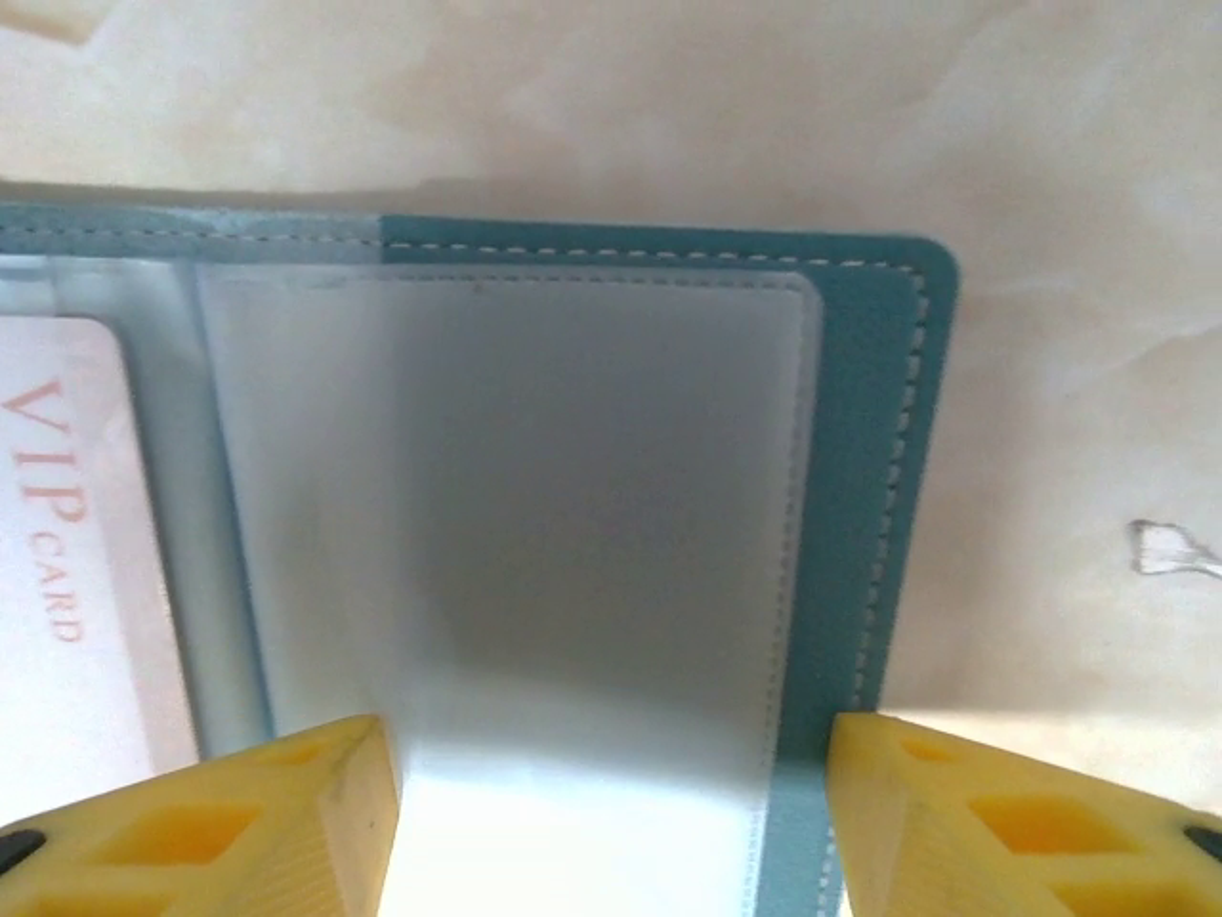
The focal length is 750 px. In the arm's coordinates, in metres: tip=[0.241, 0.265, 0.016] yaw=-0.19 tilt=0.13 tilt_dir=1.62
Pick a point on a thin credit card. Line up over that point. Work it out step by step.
Thin credit card: at (96, 715)
Spot straight below the gripper: (617, 714)
Gap right in the image ≈ -0.070 m
Gap up in the image ≈ 0.000 m
Image right, in the arm's axes = (cos(yaw), sin(yaw)) = (cos(-0.19), sin(-0.19)) = (0.982, -0.189)
Image up, in the arm's axes = (-sin(yaw), cos(yaw)) = (0.189, 0.982)
Move = gap right · image right + gap up · image up = -0.070 · (0.982, -0.189) + 0.000 · (0.189, 0.982) = (-0.069, 0.013) m
Goal = tip + move = (0.241, 0.265) + (-0.069, 0.013) = (0.172, 0.278) m
Length of the move = √((-0.069)² + 0.013²) = 0.070 m
Lined up before moving (within 0.02 m)? 0.070 ≥ 0.02, so no
